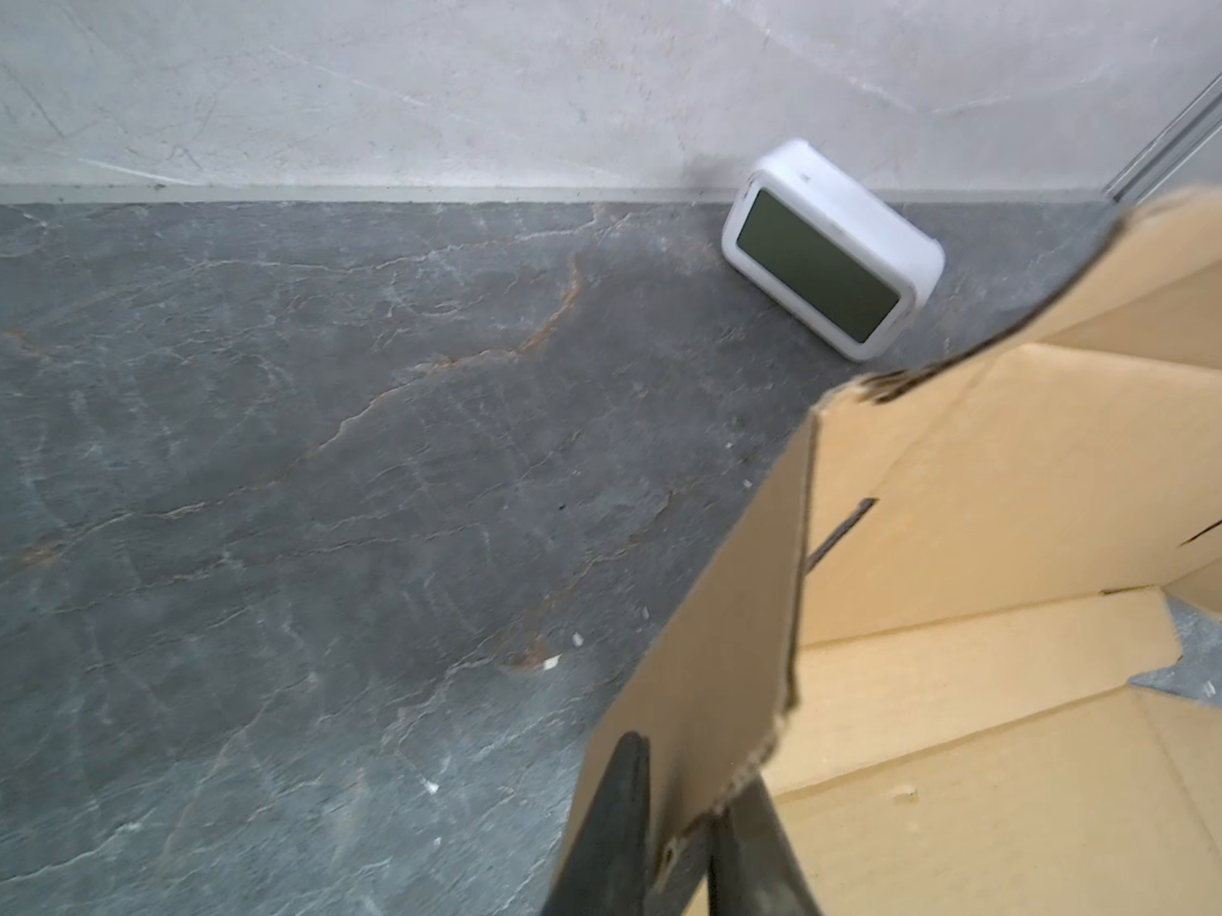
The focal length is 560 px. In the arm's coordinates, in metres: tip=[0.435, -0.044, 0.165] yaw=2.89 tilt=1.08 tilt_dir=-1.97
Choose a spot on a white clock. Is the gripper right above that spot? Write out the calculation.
White clock: pixel (831, 248)
Going straight down, the gripper lands at: (573, 819)
Error right in the image ≈ 0.125 m
Error up in the image ≈ 0.279 m
Image right, in the arm's axes = (cos(yaw), sin(yaw)) = (cos(2.89), sin(2.89)) = (-0.969, 0.249)
Image up, in the arm's axes = (-sin(yaw), cos(yaw)) = (-0.249, -0.969)
Move = error right * image right + error up * image up = 0.125 * (-0.969, 0.249) + 0.279 * (-0.249, -0.969) = (-0.191, -0.239) m
Goal = tip + move = (0.435, -0.044) + (-0.191, -0.239) = (0.244, -0.283) m
Distance to move = sqrt((-0.191)^2 + (-0.239)^2) = 0.306 m
Lined up (within 0.02 m)? 0.306 >= 0.02, so no
